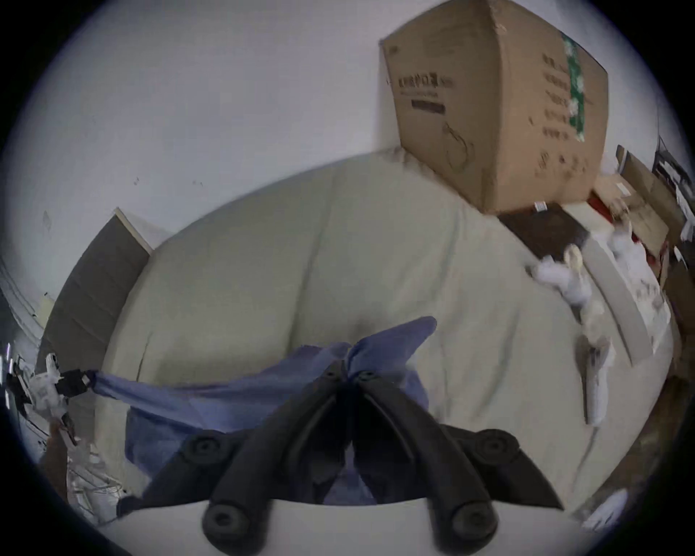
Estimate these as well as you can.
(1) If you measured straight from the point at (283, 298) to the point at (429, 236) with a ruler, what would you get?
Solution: 11.7 inches
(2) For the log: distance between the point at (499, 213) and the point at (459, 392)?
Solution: 15.8 inches
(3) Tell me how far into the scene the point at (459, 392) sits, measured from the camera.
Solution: 7.8 inches
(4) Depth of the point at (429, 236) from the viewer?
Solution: 14.6 inches
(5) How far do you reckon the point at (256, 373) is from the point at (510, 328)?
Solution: 15.0 inches
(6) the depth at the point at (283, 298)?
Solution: 14.1 inches
